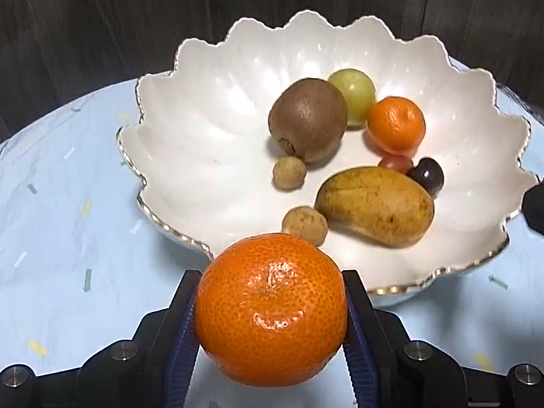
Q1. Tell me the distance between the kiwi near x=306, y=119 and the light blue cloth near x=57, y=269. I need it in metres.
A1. Estimated: 0.203 metres.

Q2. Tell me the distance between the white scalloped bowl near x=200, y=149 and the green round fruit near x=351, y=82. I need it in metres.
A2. Estimated: 0.131 metres.

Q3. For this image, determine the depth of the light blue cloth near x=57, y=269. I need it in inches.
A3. About 9.0 inches from the camera.

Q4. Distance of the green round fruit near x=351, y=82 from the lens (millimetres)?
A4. It's 293 millimetres away.

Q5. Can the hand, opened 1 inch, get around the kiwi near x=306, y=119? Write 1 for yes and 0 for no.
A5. 0

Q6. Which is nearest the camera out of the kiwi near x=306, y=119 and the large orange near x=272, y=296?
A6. The large orange is closer.

